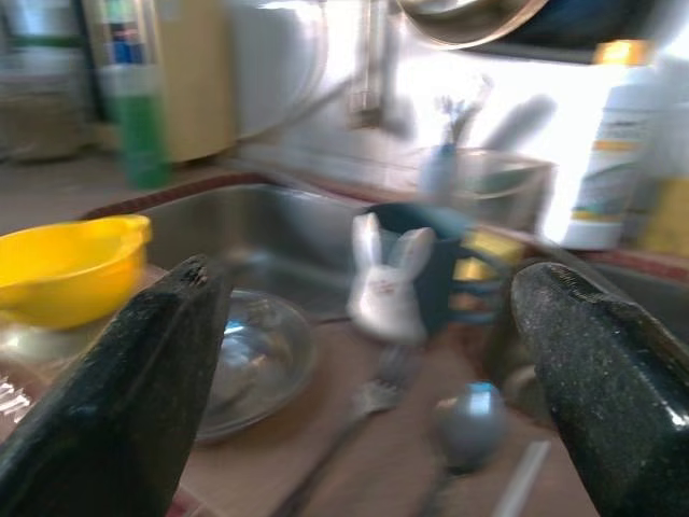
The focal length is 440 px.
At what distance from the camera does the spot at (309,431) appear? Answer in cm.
About 25.8 cm from the camera.
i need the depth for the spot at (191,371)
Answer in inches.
That's 2.9 in.
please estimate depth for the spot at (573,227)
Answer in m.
I'd estimate 0.515 m.
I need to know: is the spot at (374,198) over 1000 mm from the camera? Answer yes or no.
No.
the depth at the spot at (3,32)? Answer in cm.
Estimated at 78.2 cm.
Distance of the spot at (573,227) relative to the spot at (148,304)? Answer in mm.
roughly 540 mm
